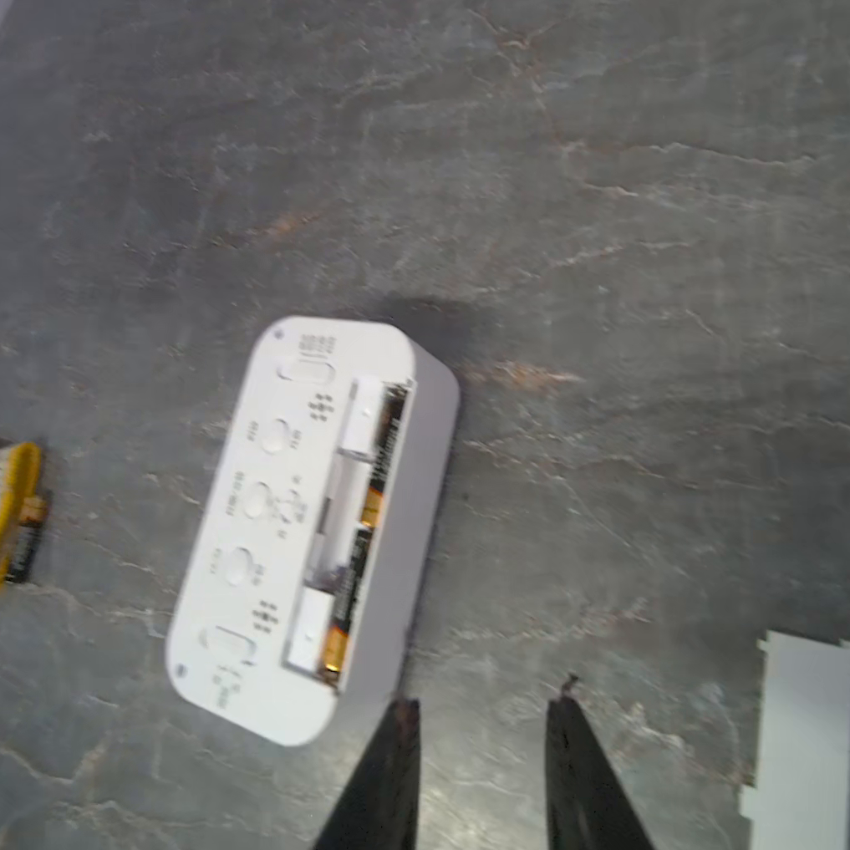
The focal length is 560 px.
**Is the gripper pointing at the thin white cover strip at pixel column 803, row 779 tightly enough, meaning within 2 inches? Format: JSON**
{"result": false}

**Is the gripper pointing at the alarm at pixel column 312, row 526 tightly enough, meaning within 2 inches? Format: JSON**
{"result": false}

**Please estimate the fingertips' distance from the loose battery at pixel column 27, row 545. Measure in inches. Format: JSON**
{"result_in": 12.9}

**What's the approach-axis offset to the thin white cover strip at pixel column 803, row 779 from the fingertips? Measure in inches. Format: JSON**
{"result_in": 1.7}

